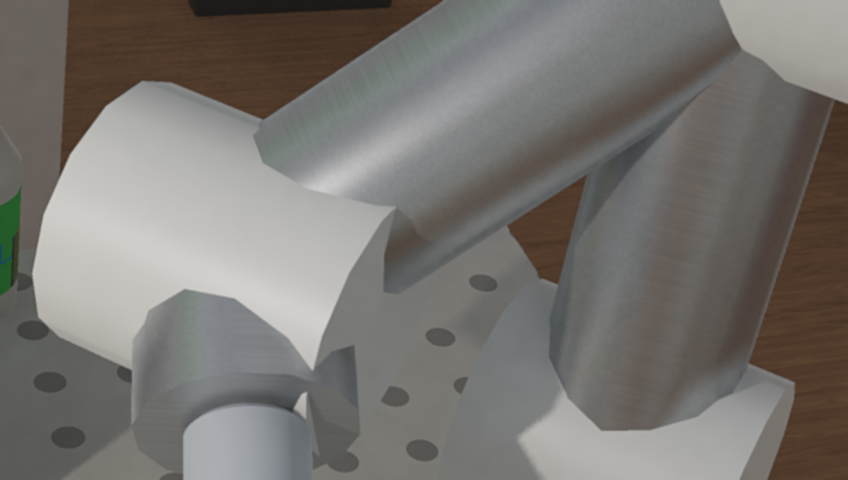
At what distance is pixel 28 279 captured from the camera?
1.02 metres

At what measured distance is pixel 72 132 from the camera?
263.3cm

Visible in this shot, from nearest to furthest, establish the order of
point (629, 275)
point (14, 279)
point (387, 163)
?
point (387, 163) < point (629, 275) < point (14, 279)

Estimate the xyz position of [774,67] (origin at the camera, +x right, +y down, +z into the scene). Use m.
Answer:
(0.122, -0.060, 0.689)

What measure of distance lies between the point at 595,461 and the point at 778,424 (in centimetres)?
8.9

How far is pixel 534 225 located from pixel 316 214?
6.361 feet

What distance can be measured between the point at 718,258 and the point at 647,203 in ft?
0.11

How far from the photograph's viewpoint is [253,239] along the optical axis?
683 mm

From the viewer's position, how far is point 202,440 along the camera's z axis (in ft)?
2.22

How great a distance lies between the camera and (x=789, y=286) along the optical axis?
2.59 metres

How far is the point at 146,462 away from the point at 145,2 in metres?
2.09

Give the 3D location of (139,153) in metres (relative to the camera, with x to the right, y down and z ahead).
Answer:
(-0.101, -0.031, 0.704)

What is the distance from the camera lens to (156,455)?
0.71 m

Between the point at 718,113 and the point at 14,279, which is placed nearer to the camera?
the point at 718,113

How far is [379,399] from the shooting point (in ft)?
2.49

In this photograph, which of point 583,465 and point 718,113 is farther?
point 583,465

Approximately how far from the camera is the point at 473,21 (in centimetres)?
69.0

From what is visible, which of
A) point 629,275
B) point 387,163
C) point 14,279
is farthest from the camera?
point 14,279

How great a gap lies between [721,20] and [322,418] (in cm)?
19.5

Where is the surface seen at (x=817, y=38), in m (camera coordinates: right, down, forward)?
(0.132, -0.068, 0.664)

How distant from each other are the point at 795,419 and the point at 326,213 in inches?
69.09

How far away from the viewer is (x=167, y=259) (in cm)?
69.0
